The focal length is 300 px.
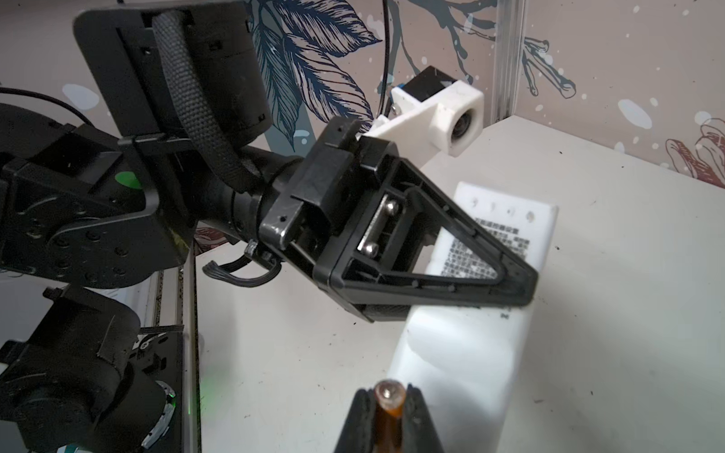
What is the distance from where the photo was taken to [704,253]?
32.0cm

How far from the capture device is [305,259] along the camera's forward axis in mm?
140

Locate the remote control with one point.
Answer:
(466, 371)

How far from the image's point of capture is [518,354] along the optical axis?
0.373 feet

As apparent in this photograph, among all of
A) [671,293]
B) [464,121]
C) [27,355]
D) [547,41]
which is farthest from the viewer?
[547,41]

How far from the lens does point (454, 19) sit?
1.917 ft

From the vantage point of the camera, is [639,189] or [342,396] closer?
[342,396]

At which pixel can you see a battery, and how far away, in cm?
[386,432], 8.6 cm

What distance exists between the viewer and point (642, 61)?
0.45 metres

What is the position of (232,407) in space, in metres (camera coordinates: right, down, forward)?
(-0.131, 0.174, 0.321)

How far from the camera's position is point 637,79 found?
1.522ft

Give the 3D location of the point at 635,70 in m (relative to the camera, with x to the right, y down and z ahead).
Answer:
(0.450, -0.241, 0.463)

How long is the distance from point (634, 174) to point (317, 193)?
55.2 cm

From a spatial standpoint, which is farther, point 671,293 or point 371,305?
point 671,293

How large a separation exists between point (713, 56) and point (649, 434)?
0.48 meters

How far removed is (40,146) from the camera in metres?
0.16

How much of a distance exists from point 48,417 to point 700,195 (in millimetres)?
728

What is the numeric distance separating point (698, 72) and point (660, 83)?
45mm

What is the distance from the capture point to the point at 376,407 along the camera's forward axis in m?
0.09
